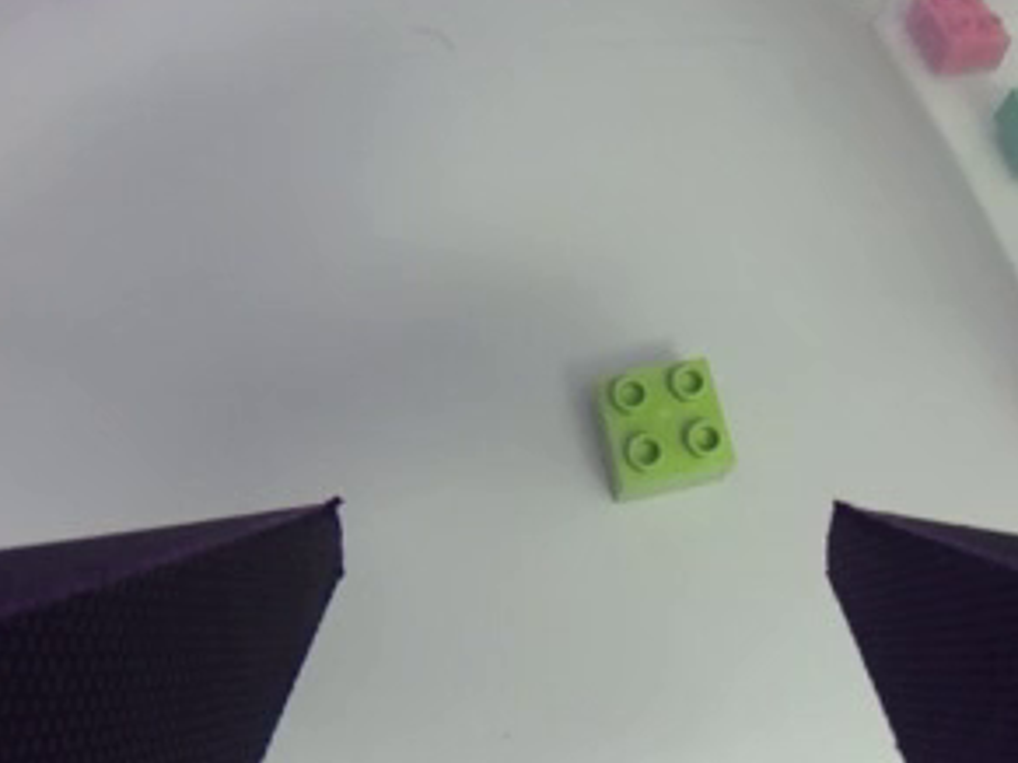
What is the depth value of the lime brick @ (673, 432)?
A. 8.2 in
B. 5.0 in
A. 8.2 in
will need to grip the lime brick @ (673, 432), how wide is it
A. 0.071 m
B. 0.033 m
B. 0.033 m
